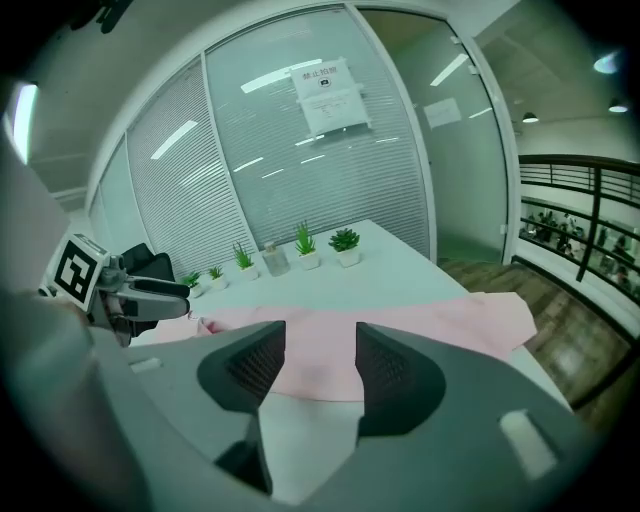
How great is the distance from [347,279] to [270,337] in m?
0.252

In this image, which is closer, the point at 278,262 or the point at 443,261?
the point at 278,262

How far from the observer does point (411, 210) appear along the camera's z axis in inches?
31.62

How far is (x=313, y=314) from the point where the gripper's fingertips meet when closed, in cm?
15.0

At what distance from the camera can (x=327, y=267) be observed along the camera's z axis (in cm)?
39.8

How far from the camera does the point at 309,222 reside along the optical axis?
861mm

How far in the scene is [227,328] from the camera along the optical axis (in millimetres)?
256

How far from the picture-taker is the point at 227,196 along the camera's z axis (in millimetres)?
813

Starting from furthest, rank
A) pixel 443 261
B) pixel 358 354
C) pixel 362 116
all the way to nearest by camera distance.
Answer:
pixel 443 261
pixel 362 116
pixel 358 354

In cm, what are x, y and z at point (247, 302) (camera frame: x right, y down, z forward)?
(-18.5, 13.2, 35.1)

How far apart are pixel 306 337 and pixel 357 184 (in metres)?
0.784

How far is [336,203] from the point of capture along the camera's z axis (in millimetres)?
817

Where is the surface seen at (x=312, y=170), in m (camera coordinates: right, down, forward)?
(-0.043, -0.432, 0.762)

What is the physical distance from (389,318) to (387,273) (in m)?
0.114

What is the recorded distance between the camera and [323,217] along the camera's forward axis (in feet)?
2.779

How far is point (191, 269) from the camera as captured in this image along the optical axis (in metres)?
1.015

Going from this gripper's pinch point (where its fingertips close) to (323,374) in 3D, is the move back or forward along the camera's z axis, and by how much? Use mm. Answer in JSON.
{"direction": "forward", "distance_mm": 38}

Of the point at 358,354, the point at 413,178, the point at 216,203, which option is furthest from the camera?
the point at 216,203

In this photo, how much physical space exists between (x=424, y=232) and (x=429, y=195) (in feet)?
0.756

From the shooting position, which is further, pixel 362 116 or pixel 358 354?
pixel 362 116

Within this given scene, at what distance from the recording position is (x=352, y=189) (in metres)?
0.787

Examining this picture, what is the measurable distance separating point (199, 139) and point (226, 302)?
104.3cm

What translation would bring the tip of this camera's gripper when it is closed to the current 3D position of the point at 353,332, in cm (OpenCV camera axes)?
(5.2, 5.9, 8.2)

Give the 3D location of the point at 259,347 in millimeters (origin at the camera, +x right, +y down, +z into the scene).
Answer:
(-32, 51, 68)

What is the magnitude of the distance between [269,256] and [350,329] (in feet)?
1.035

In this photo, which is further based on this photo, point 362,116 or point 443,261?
point 443,261

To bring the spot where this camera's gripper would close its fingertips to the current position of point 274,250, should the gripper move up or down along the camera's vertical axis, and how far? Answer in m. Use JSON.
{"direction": "up", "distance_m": 0.053}
